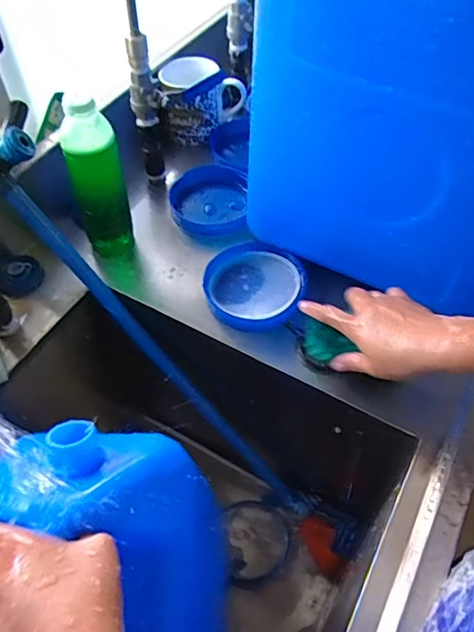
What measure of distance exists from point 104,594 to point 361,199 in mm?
410

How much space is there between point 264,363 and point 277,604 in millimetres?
385

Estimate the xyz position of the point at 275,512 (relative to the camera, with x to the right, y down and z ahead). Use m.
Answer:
(0.062, 0.313, 0.817)

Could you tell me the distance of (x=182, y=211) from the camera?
720 mm

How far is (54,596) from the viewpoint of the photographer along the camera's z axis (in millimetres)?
271

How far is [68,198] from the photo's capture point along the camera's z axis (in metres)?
0.71

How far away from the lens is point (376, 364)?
496 mm

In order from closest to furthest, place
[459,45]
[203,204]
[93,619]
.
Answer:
1. [93,619]
2. [459,45]
3. [203,204]

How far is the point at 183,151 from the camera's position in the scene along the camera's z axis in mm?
813

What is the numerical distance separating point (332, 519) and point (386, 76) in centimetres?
61.4

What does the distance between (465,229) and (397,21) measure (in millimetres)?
201

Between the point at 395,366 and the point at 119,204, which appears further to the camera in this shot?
the point at 119,204

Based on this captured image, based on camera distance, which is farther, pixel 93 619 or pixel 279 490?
pixel 279 490

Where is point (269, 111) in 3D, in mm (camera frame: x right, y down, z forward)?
(32, -203, 513)

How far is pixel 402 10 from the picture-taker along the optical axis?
1.281 ft

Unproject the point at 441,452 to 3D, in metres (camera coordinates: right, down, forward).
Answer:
(0.203, 0.135, 0.506)

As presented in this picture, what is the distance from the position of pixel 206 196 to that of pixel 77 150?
0.23 meters

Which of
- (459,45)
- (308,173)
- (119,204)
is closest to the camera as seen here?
(459,45)

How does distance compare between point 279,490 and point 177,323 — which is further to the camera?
point 279,490

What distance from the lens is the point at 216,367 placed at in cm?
64.6

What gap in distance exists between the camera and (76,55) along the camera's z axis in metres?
0.67

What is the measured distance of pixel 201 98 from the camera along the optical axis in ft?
2.48
